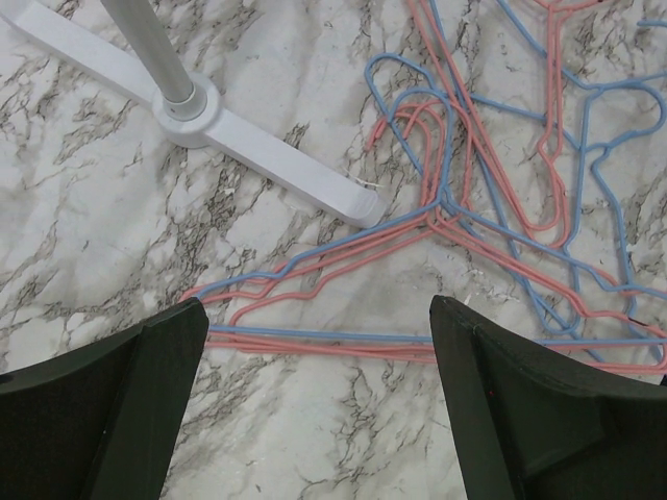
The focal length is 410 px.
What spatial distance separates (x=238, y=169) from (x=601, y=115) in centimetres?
34.1

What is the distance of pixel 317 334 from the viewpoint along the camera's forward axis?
31.6cm

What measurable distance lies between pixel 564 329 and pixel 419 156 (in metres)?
0.194

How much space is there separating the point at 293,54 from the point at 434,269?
9.23 inches

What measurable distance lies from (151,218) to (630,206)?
42.4 centimetres

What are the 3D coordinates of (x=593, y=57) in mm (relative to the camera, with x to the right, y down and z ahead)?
(247, -191, 390)

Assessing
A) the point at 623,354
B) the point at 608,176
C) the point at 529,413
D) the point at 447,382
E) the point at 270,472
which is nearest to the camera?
the point at 529,413

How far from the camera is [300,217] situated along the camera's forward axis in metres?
0.352

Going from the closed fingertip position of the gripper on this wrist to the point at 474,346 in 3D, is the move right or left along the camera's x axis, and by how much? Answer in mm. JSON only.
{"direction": "right", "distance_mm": 42}

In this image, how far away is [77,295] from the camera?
333 mm

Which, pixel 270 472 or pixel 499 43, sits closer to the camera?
pixel 270 472

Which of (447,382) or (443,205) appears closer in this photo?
(447,382)

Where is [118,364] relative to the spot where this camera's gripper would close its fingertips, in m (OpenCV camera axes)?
(-0.041, 0.005, -0.061)

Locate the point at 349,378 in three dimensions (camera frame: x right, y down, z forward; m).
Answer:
(0.010, 0.100, 0.332)

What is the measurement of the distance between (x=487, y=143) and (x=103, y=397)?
0.355 meters

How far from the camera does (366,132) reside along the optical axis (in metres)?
0.367

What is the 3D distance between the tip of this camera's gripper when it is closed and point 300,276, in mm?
195

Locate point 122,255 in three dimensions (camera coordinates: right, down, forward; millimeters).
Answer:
(-180, 0, 340)

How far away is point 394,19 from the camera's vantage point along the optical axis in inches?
15.21

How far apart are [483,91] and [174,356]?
36.7 cm

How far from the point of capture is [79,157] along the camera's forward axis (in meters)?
0.352

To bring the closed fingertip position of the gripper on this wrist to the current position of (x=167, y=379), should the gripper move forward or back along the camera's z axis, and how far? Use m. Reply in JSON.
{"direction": "back", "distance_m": 0.036}

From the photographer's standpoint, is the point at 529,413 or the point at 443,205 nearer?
the point at 529,413

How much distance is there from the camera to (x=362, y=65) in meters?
0.377

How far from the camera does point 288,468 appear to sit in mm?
319

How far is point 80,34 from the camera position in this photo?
1.144 ft

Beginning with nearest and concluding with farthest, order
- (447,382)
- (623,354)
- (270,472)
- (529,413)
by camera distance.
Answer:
(529,413)
(447,382)
(270,472)
(623,354)
